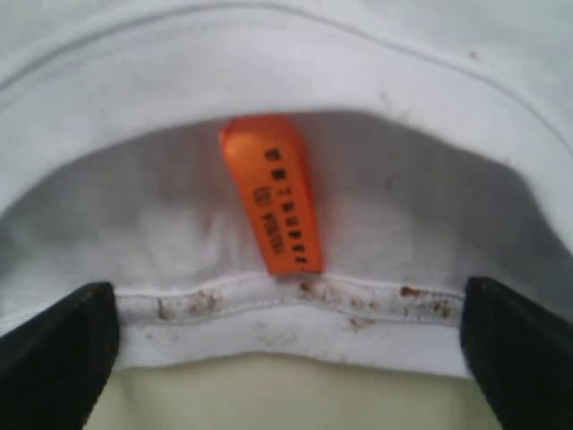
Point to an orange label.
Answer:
[271,193]

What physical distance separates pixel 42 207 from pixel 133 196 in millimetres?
22

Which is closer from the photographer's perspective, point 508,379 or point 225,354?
point 508,379

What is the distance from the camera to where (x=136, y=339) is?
126 mm

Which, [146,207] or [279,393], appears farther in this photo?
[279,393]

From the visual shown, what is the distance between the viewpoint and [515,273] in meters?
0.11

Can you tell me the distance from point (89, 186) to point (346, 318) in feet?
0.25

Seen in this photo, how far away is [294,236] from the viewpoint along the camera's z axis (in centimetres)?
10.7

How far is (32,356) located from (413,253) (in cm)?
8.8

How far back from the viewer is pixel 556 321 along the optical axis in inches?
3.61

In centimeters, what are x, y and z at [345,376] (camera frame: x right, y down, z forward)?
(1.8, 5.5, 13.3)

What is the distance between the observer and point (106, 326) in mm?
113

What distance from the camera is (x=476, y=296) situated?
0.11 meters

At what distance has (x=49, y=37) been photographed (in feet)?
0.31

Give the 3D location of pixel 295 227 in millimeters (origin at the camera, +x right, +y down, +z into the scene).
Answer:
(2, 8, 105)

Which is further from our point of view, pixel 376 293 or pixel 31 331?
pixel 376 293

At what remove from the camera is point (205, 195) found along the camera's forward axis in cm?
11.1

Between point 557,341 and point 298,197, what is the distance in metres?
0.06
